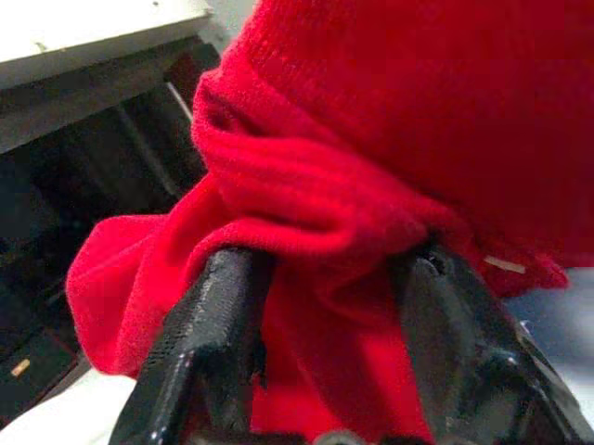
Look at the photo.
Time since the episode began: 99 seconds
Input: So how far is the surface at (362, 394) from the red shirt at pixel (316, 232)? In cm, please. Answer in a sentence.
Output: The vector from the surface at (362, 394) to the red shirt at pixel (316, 232) has a length of 5.8 cm.
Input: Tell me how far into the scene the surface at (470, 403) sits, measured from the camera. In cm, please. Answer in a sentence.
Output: The surface at (470, 403) has a depth from the camera of 6.1 cm.
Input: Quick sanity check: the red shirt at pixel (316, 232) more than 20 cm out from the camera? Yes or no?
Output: No
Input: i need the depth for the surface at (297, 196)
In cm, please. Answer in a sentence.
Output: The z-distance from the camera to the surface at (297, 196) is 7.5 cm.
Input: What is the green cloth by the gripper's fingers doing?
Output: The cloth is red, not green; it's bunched up at the fingertips.
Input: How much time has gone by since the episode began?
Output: 99 seconds
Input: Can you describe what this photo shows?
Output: Two black gripper fingers reach up from the bottom of the view, and a large piece of bright red fabric is bunched up around their tips. The cloth fills much of the picture. Behind it on the left are a dark area and a pale ledge or panel, and there are pale and bluish areas near the lower corners.
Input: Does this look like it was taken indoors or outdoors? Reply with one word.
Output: Indoors
